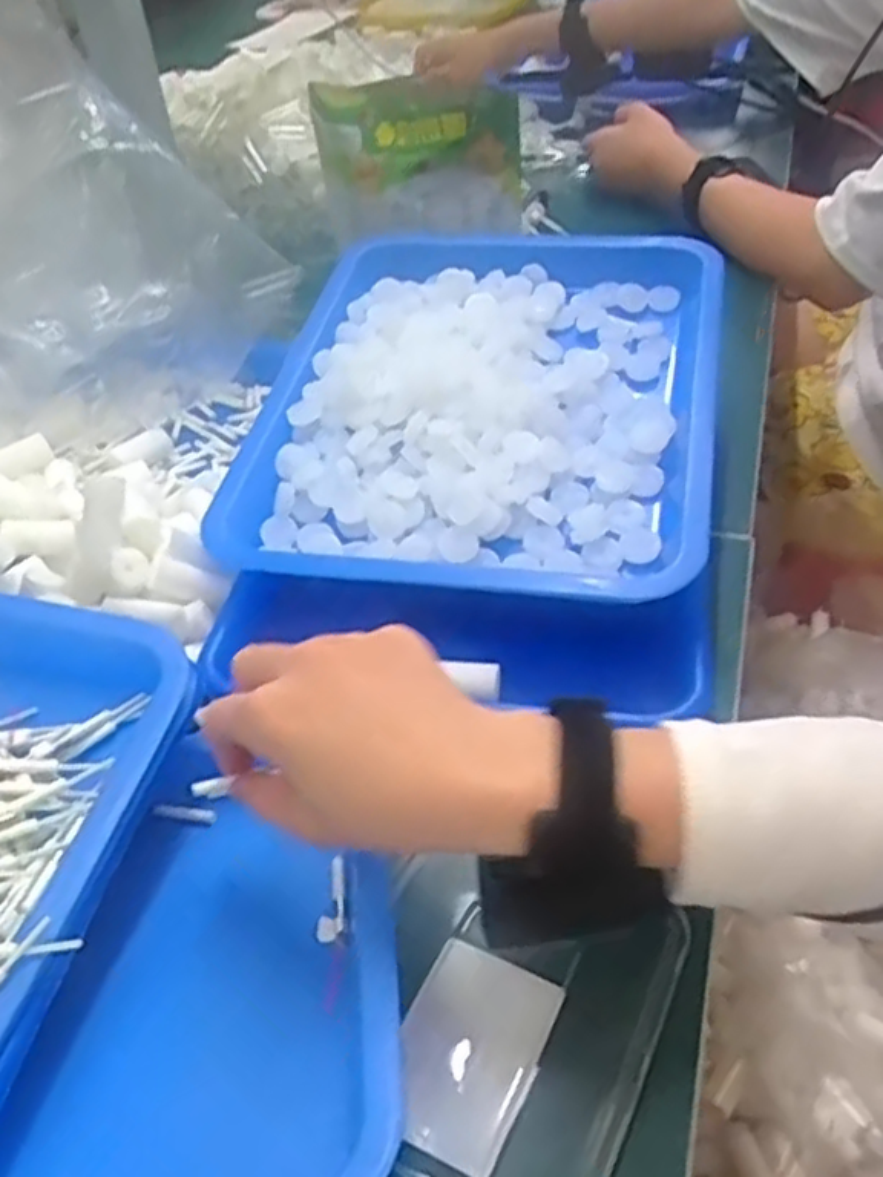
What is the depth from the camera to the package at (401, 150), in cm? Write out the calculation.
Edge pixels: (319, 160), (520, 160)
Real span across the view ≈ 15.8 cm
Apparent span = 520 - 319 = 201 px
Focal length ≈ 940 px
Distance = focal length · real span / apparent span = 940 · 15.8 / 201 = 73.9 cm
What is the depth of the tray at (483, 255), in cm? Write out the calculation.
Edge pixels: (204, 517), (710, 517)
Real span across the view ≈ 30.7 cm
Apparent span = 710 - 204 = 506 px
Distance = focal length · real span / apparent span = 940 · 30.7 / 506 = 57.0 cm
